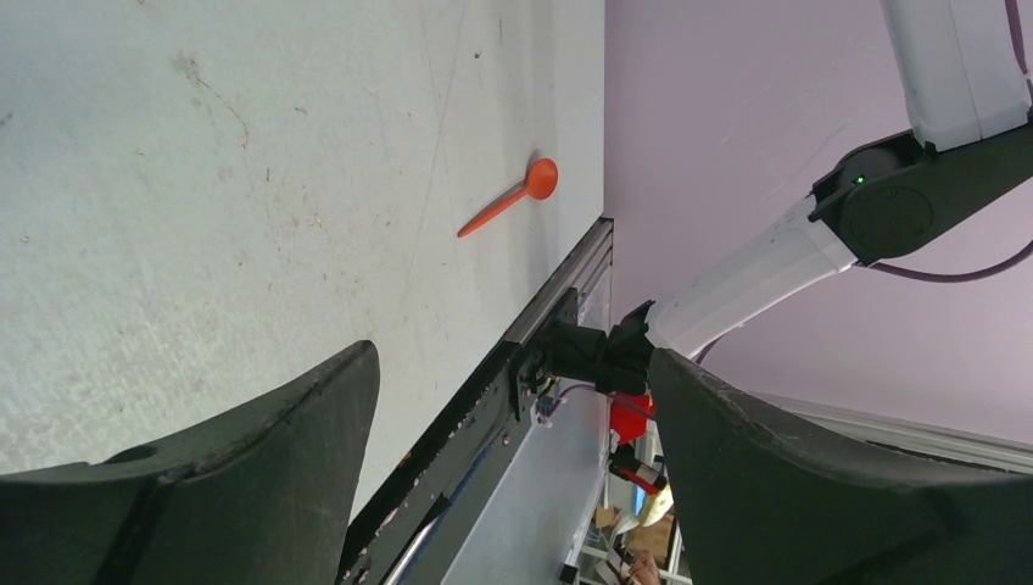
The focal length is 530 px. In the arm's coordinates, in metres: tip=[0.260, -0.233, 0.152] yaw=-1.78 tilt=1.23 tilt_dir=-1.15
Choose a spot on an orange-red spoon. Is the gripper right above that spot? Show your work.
Orange-red spoon: pixel (543, 173)
Going straight down, the gripper lands at: (174, 299)
Offset right in the picture ~ 0.372 m
Offset up in the picture ~ 0.025 m
Picture right, in the arm's axes = (cos(yaw), sin(yaw)) = (cos(-1.78), sin(-1.78)) = (-0.208, -0.978)
Picture up, in the arm's axes = (-sin(yaw), cos(yaw)) = (0.978, -0.208)
Move = offset right * picture right + offset up * picture up = 0.372 * (-0.208, -0.978) + 0.025 * (0.978, -0.208) = (-0.053, -0.369) m
New position = tip + move = (0.260, -0.233) + (-0.053, -0.369) = (0.207, -0.602) m
Distance to move = sqrt((-0.053)**2 + (-0.369)**2) = 0.373 m
Lined up (within 0.02 m)? 0.373 >= 0.02, so no
